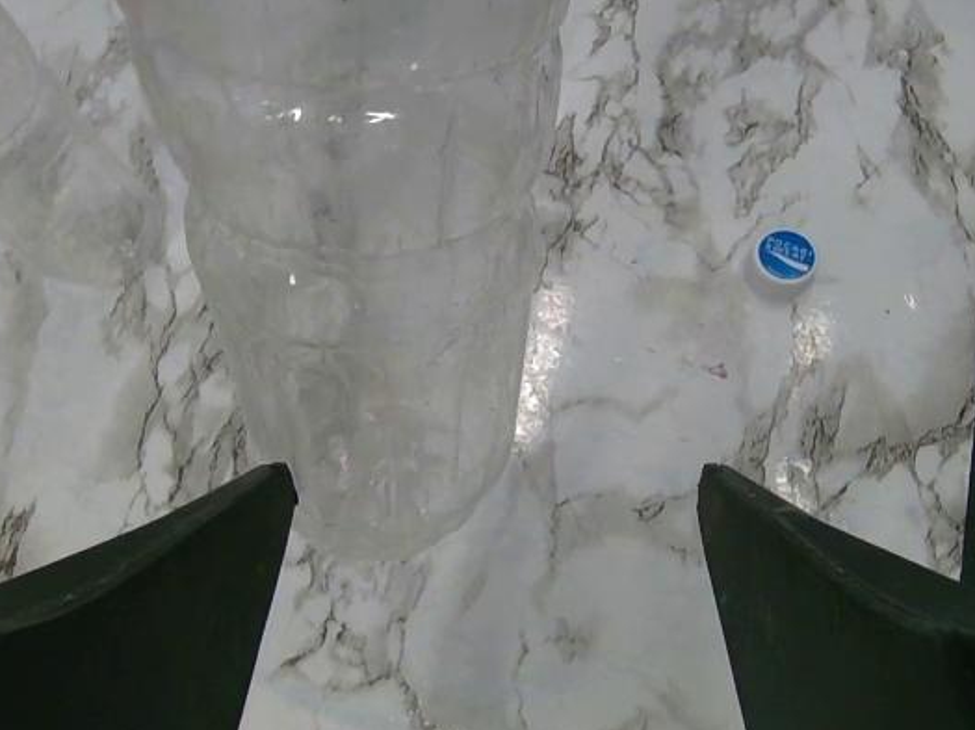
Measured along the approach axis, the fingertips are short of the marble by 13 millimeters.
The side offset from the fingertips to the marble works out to 7 millimeters right.
